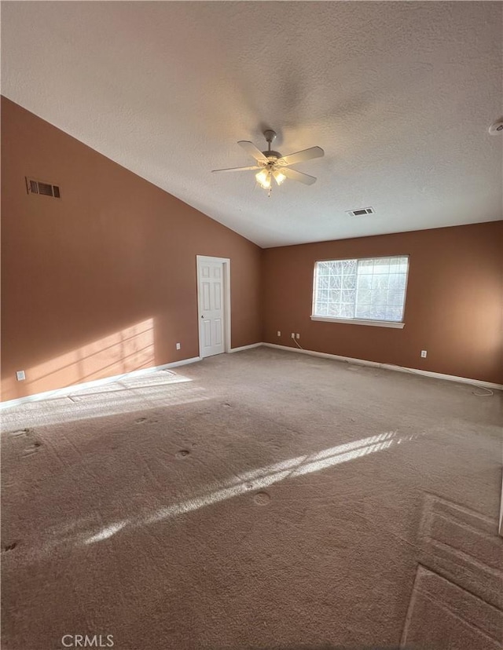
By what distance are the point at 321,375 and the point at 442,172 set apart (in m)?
3.22

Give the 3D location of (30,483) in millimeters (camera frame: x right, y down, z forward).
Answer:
(-1746, 1250, 2047)

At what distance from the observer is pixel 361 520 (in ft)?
5.66

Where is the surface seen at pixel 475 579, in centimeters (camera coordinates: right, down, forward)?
(119, 135, 138)

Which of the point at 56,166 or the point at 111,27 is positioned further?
the point at 56,166

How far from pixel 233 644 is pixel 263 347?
223 inches

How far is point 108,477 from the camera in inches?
83.3

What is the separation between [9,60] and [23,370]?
3.34 meters

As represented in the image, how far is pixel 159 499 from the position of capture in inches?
74.6

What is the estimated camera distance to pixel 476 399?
3564 millimetres

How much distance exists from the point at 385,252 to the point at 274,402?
3462 mm

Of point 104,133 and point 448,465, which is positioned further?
point 104,133

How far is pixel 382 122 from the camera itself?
236 cm

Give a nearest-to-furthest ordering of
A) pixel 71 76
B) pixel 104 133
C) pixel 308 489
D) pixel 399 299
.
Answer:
1. pixel 308 489
2. pixel 71 76
3. pixel 104 133
4. pixel 399 299

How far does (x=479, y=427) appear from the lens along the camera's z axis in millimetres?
2891

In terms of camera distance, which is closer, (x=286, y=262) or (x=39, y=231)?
(x=39, y=231)

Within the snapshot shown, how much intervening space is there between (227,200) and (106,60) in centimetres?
230

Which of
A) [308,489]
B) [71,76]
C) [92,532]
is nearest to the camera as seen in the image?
[92,532]

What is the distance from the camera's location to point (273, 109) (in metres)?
2.40

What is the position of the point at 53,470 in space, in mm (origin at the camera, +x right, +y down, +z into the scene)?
(-1678, 1233, 2193)

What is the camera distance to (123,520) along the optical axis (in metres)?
1.72

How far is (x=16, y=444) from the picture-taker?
2.53m

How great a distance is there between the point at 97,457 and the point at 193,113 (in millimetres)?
3487
